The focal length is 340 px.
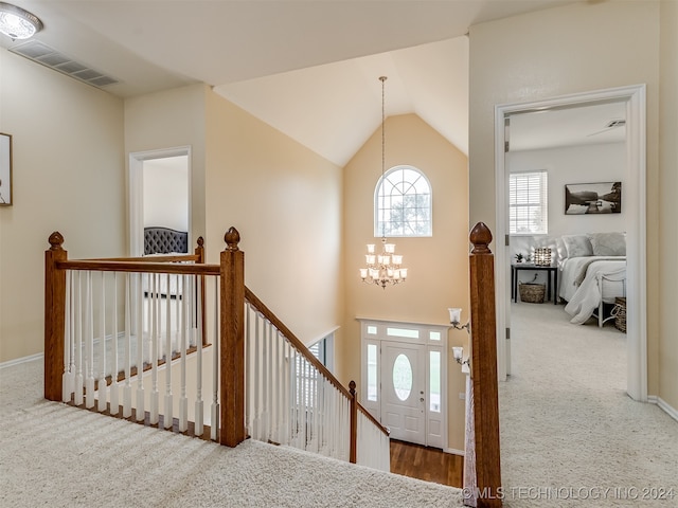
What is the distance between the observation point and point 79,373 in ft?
7.49

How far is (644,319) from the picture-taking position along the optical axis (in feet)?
7.13

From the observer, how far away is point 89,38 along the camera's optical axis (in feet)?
8.90

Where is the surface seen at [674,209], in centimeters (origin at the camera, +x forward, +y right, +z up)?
(201, 196, 26)

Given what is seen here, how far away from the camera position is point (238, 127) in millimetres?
3963

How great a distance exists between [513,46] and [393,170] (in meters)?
4.41

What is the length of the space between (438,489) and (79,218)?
388cm

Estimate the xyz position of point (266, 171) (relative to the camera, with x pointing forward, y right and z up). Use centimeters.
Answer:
(455, -96, 109)

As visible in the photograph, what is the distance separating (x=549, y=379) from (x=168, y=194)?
6011 mm

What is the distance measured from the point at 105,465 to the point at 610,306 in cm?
482

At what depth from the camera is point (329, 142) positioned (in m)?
5.97

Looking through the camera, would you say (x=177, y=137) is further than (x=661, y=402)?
Yes

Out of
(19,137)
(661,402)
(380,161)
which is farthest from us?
(380,161)

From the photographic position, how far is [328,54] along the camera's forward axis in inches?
115

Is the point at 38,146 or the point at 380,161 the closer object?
the point at 38,146

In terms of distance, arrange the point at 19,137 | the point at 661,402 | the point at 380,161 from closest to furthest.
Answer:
the point at 661,402 < the point at 19,137 < the point at 380,161

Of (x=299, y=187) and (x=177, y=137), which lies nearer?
(x=177, y=137)

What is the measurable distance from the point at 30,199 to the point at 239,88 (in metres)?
2.25

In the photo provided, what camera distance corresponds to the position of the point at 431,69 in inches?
150

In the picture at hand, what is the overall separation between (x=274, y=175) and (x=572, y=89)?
3466 mm

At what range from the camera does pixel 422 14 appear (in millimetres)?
2398

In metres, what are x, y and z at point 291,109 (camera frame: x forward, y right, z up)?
(4.62, -0.63, 1.95)

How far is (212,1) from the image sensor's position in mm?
2293
